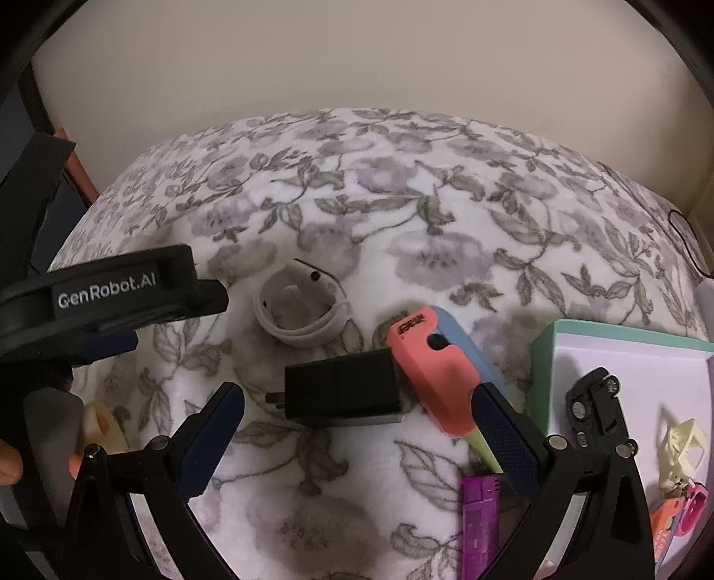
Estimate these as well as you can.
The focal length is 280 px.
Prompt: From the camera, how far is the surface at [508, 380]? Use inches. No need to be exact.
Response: approximately 5 in

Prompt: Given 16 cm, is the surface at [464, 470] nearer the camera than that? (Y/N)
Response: Y

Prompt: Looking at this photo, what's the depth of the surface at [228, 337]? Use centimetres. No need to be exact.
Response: approximately 17 cm

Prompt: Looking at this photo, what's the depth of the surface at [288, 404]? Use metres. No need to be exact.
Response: approximately 0.11 m

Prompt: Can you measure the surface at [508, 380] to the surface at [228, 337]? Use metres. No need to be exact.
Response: approximately 0.18 m

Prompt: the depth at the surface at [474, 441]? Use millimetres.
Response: approximately 114 mm

